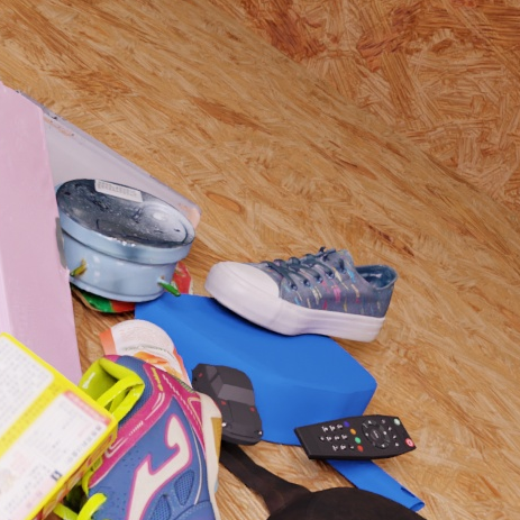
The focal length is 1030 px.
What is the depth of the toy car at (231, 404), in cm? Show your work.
Opposite edges: (210, 364), (255, 444)
Physical span ≈ 6.8 cm
Span in pixels = √((255 - 210)² + (444 - 364)²) = 92 px
Depth = focal length × physical span / span in pixels = 1030 × 6.8 / 92 = 76.1 cm
